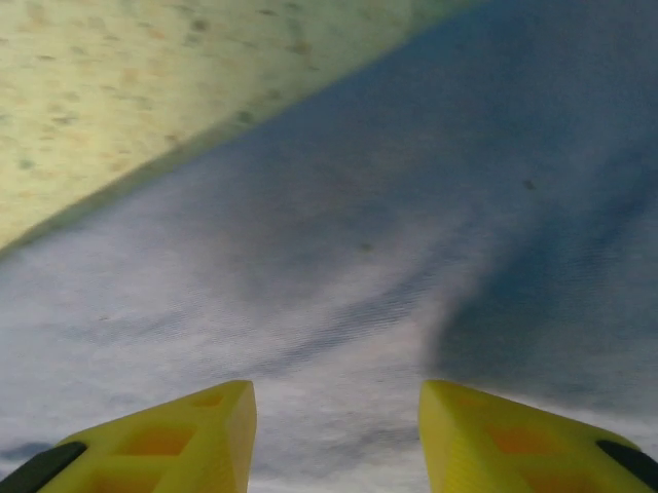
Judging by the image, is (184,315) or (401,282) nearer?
(401,282)

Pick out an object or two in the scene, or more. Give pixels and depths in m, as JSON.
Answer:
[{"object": "cloth", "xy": [411, 205], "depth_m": 0.086}]

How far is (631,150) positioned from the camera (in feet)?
0.228

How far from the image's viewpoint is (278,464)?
0.143 meters

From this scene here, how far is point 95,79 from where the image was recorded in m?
0.097

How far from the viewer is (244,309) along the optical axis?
0.115 m

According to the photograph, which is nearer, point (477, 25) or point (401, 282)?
point (477, 25)

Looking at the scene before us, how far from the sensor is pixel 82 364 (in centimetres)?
15.5

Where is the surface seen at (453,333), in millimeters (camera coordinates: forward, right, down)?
(97, 30, 20)

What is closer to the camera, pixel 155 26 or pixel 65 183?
pixel 155 26

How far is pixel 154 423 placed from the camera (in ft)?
0.230

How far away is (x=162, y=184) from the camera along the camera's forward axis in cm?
10.5

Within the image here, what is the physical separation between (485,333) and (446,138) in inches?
1.82

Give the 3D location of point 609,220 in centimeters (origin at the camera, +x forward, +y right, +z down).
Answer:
(7.5, 5.3, -0.6)

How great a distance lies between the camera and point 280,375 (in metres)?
0.122

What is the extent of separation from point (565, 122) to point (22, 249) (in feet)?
0.532

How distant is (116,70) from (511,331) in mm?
110
